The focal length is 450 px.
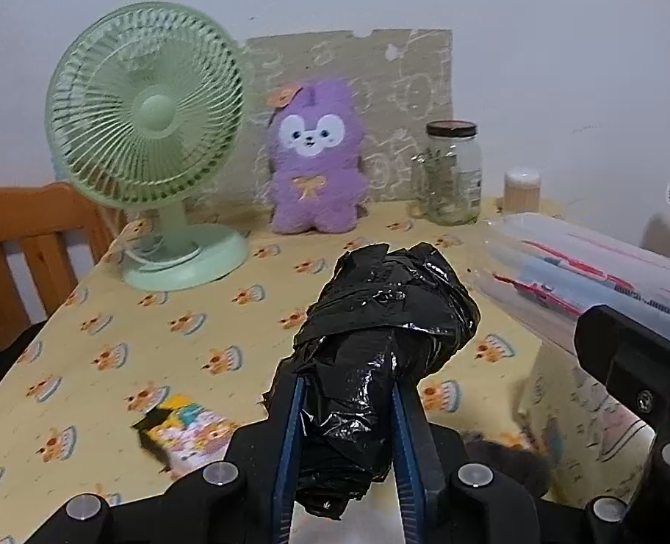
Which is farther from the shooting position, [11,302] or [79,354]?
[11,302]

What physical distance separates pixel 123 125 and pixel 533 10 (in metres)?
0.634

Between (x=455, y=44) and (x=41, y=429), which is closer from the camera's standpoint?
(x=41, y=429)

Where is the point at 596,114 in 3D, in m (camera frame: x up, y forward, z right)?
(0.280, 0.673, 0.465)

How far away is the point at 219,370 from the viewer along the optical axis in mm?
381

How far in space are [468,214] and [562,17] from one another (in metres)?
0.391

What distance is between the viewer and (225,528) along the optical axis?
66 millimetres

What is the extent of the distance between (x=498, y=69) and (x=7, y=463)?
807mm

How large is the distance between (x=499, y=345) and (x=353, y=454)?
309 mm

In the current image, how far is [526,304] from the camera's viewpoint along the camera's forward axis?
0.139 metres

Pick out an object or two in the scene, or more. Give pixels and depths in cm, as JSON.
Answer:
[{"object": "yellow tablecloth", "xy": [101, 346], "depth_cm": 41.6}, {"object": "rolled black plastic bag", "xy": [380, 332], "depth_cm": 12.6}]

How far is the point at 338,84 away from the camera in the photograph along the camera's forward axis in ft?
2.067

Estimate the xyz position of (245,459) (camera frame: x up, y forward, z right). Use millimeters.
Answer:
(-38, 86, -18)

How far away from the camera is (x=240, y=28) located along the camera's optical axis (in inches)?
23.95

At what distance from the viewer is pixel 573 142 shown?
2.286 ft

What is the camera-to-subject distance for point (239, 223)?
691 mm

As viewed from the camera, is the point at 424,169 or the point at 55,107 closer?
the point at 55,107

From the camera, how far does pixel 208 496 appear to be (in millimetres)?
68
